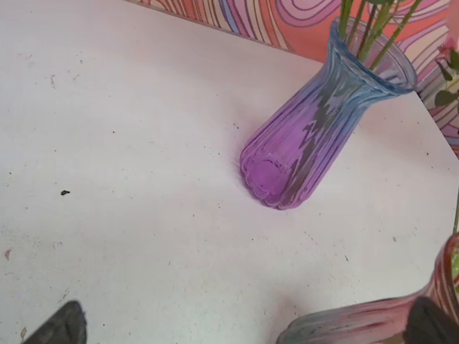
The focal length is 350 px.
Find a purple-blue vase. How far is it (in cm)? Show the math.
Location: (287, 157)
Opposite edges: (267, 205), (386, 38)
Span in the image = sqrt((386 - 267)^2 + (205 - 38)^2) = 205 px
Physical span ≈ 22.7 cm
Distance from the camera = focal length * physical span / span in the image = 350 * 22.7 / 205 = 38.8 cm
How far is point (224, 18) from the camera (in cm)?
69.5
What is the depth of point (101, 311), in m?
0.303
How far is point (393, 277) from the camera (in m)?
0.475
